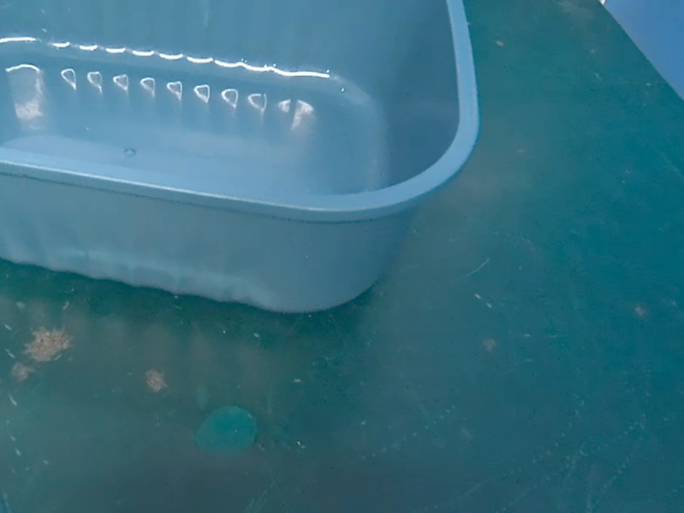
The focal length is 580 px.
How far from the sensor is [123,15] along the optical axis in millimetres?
279

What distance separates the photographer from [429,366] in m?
0.224

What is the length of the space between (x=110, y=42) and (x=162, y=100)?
0.042 meters

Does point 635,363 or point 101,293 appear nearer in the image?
point 101,293

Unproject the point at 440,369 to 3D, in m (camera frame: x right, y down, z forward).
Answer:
(0.032, 0.038, 0.224)

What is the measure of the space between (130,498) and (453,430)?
0.108 meters

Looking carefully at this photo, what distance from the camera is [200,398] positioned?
19.0 cm

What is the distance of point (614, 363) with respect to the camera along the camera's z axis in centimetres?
24.4

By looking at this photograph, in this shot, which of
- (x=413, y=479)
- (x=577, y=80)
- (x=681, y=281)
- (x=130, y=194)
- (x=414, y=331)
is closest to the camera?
(x=130, y=194)

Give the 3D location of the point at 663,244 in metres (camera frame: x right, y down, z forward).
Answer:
(0.124, -0.003, 0.293)

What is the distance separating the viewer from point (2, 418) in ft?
0.541

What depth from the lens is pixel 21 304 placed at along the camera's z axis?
194mm

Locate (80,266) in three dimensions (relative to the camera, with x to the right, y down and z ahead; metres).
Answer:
(-0.098, 0.003, 0.202)

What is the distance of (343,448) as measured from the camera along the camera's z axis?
0.193 meters

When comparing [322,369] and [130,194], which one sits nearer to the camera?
[130,194]

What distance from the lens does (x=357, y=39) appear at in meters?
0.289

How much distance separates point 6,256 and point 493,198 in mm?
213

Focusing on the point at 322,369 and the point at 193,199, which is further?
the point at 322,369

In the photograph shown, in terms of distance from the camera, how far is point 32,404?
171mm

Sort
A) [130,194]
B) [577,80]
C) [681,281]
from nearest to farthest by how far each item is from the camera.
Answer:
[130,194] < [681,281] < [577,80]

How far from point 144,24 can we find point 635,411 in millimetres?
255

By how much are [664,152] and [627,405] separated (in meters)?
0.149
